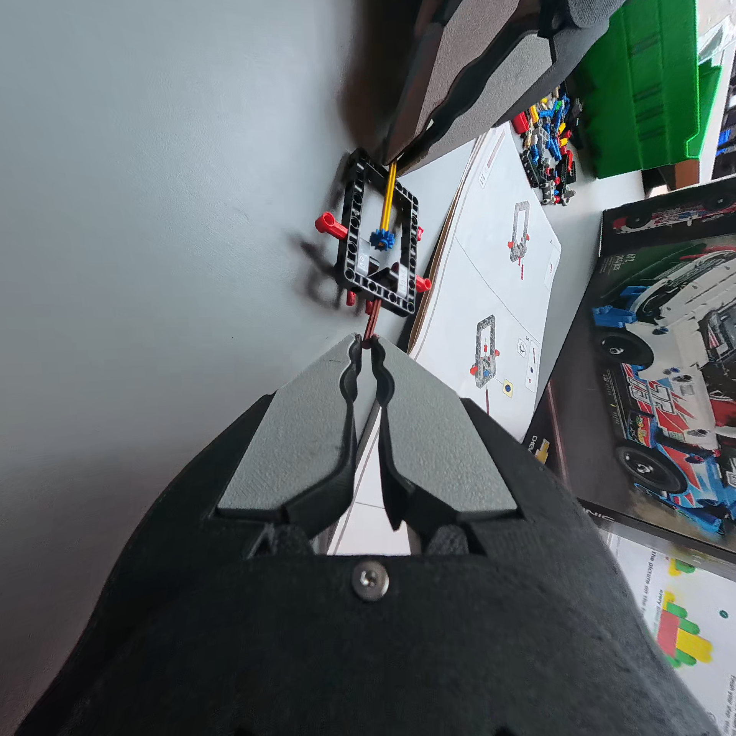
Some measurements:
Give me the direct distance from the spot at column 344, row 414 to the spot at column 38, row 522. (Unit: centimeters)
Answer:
12.3
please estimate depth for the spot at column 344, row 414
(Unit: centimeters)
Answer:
8.9
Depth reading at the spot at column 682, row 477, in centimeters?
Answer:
26.6
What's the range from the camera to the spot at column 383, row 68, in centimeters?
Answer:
19.6
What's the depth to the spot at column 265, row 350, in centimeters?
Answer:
16.1
